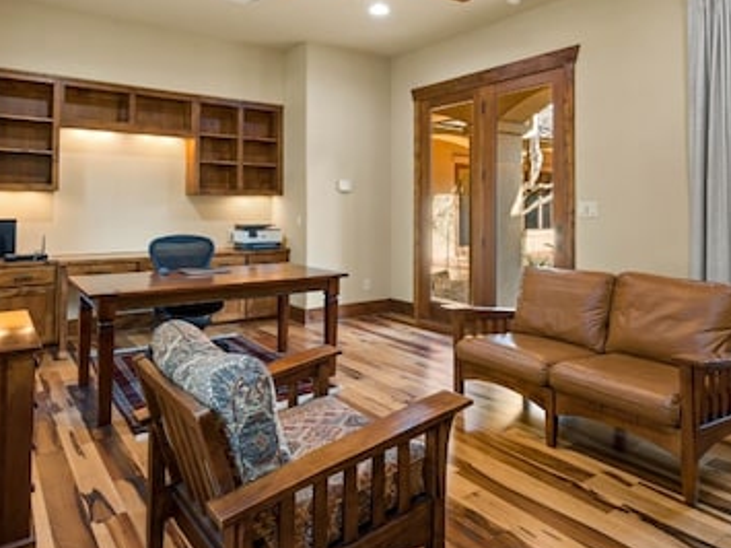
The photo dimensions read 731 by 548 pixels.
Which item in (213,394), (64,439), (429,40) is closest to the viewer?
(213,394)

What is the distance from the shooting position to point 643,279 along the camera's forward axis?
10.4 ft

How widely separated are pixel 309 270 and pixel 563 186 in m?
2.19

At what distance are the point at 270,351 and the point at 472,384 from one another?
1723mm

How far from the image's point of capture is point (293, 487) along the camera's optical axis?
139 centimetres

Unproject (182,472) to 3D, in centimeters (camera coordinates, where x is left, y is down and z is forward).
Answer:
(57, 61, 180)

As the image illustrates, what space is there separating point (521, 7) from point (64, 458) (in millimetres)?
4638

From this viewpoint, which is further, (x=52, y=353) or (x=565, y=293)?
(x=52, y=353)

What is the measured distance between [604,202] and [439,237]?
6.51 feet

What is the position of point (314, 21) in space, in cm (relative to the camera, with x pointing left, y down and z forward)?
(48, -240, 507)

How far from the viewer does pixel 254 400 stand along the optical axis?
1.48m

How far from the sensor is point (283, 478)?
1405 mm

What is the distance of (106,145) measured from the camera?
17.5 feet

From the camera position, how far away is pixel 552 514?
2.34 m

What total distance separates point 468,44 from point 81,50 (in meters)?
3.65

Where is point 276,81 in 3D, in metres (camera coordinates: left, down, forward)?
(1.00, -2.20, 6.14)

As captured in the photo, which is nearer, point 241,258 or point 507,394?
point 507,394

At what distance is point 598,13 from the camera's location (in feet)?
13.6

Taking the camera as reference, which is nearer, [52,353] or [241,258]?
[52,353]

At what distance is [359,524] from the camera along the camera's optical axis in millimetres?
1673

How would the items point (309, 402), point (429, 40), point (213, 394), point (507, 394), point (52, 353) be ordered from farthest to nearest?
point (429, 40) → point (52, 353) → point (507, 394) → point (309, 402) → point (213, 394)

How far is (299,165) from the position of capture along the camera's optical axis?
5940 millimetres

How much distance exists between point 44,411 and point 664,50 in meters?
4.68
